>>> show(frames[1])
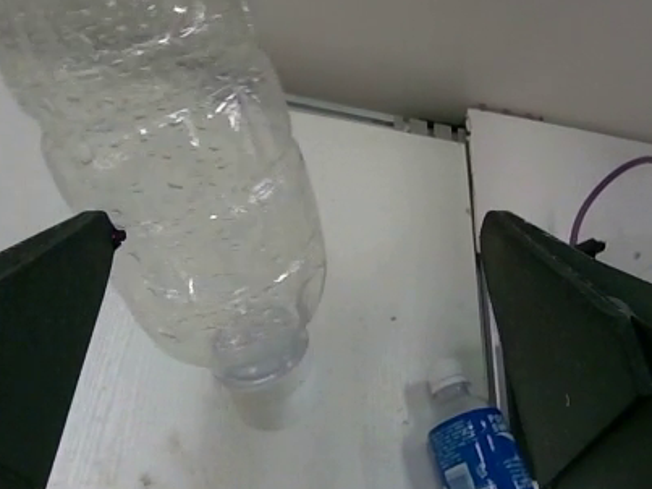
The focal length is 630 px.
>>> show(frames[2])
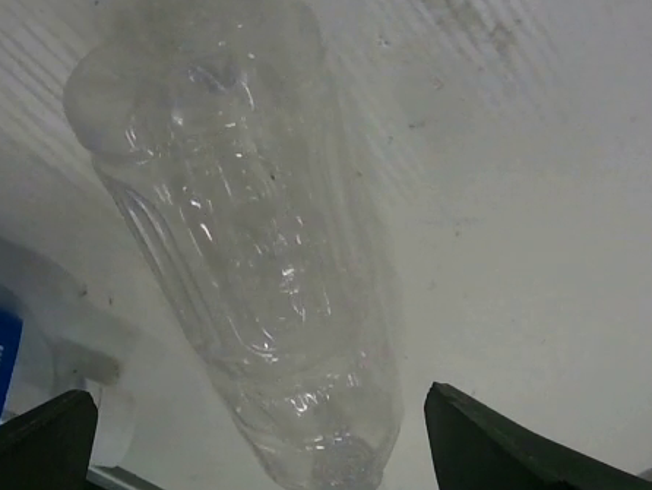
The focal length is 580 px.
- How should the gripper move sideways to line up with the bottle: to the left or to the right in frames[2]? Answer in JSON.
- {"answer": "left"}
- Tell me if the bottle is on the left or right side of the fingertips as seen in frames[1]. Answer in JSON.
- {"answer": "right"}
